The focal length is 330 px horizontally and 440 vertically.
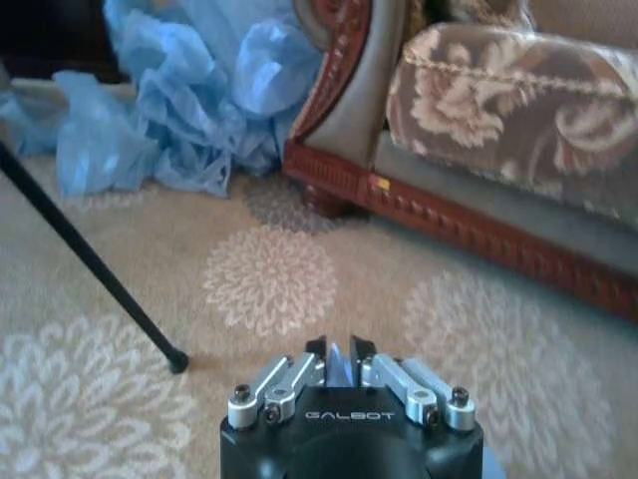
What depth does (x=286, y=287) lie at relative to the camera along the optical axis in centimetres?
77.6

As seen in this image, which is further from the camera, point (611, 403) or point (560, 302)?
point (560, 302)

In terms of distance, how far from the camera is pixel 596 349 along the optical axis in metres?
0.78

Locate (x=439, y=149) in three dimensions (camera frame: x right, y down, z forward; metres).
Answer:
(0.258, -0.155, 0.721)

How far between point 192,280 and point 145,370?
0.20 meters

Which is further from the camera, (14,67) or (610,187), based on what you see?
(14,67)

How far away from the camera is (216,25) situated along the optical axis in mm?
1100

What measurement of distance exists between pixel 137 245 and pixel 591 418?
41.00 inches

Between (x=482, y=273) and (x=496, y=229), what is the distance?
162 millimetres

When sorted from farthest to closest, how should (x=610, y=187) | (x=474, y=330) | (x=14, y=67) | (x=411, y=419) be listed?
(x=14, y=67), (x=474, y=330), (x=610, y=187), (x=411, y=419)

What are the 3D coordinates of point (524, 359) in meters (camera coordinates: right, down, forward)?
(0.456, 0.200, 0.728)

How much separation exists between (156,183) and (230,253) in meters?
0.35

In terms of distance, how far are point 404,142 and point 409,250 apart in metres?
0.28

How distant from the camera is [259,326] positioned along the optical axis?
2.235 feet

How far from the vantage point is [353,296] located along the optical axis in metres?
0.79

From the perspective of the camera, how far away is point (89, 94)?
908 mm

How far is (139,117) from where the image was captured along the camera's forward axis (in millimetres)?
920

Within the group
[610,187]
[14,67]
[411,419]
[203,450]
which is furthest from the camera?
[14,67]

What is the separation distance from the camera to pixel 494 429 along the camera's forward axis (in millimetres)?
600

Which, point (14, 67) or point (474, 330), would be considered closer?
point (474, 330)

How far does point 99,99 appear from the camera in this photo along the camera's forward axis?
90.9 cm

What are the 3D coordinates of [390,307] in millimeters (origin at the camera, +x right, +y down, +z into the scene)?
(161, 119, 783)

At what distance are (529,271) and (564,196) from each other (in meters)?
0.18
